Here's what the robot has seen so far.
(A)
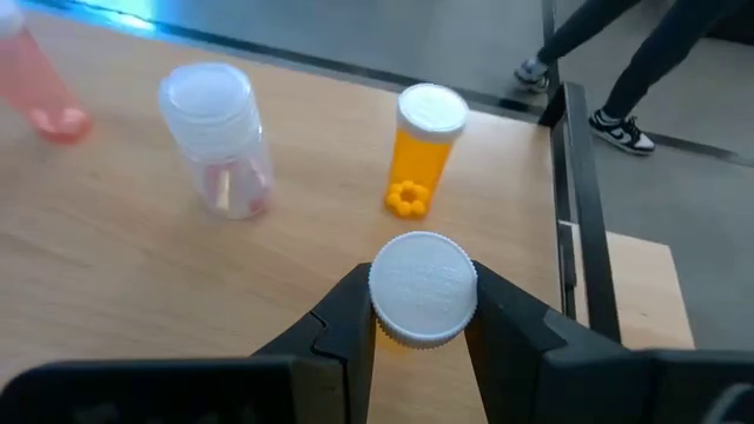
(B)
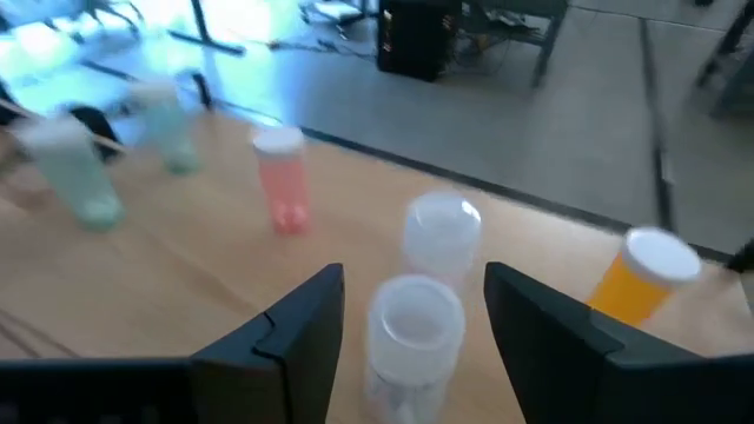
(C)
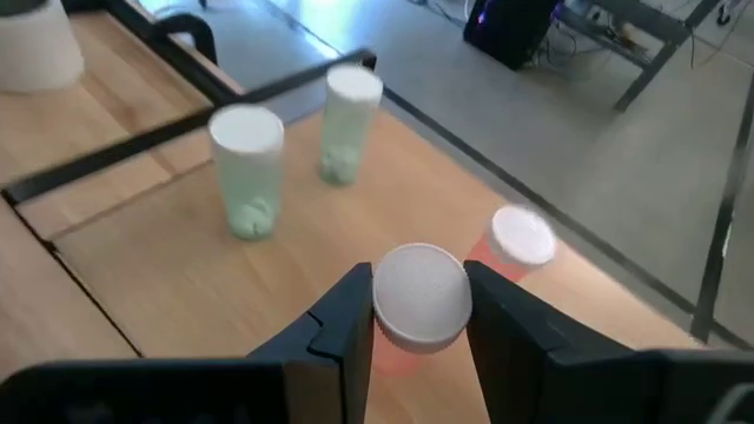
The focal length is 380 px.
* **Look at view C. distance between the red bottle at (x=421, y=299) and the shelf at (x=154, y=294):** 12.5cm
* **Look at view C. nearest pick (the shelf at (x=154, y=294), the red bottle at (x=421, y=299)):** the red bottle
